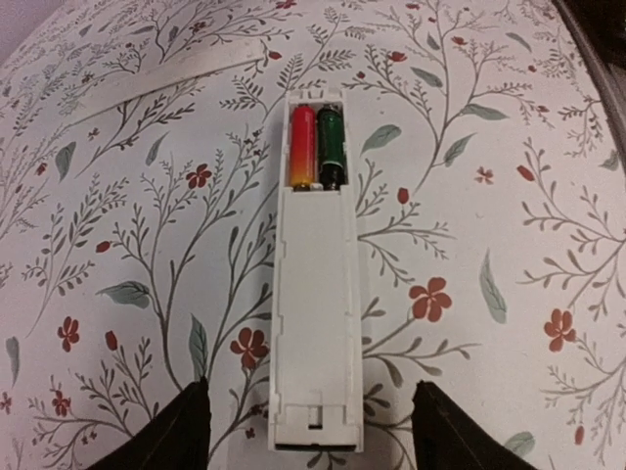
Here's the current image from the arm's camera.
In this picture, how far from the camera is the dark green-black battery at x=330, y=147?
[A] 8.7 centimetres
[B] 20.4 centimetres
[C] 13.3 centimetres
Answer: C
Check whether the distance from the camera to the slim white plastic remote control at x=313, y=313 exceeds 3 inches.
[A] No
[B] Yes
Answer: B
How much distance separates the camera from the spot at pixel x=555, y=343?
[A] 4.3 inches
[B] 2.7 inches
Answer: A
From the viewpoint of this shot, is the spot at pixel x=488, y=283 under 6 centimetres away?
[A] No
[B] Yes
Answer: A
